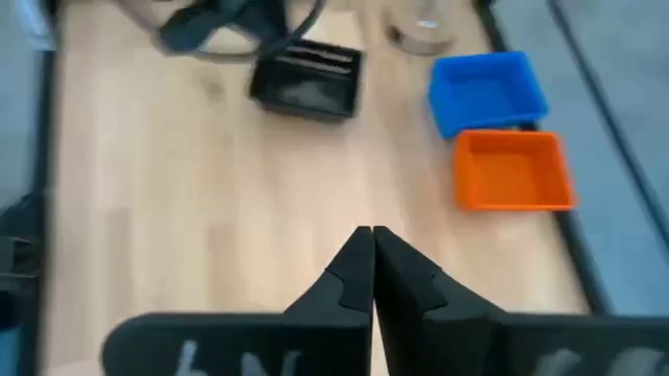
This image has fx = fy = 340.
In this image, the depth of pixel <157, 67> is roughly 525 millimeters.
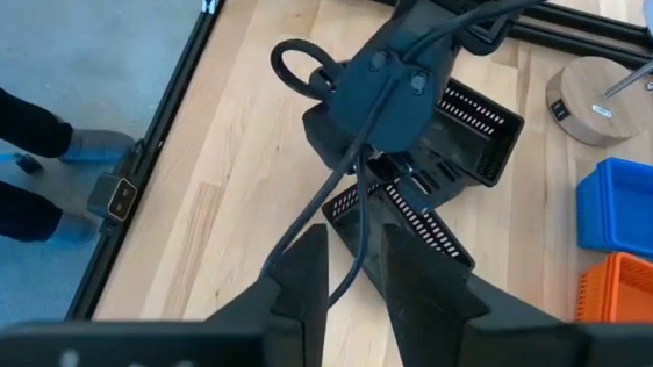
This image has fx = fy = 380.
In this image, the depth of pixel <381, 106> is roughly 241 millimeters.
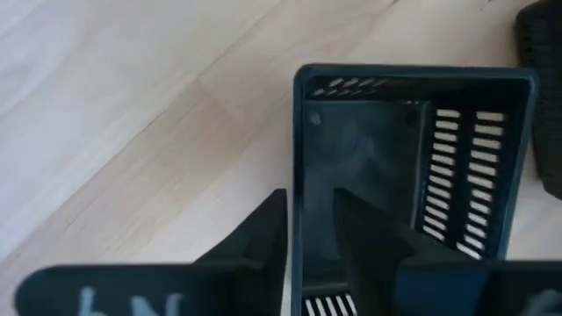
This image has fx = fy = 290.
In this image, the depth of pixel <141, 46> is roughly 148 millimeters.
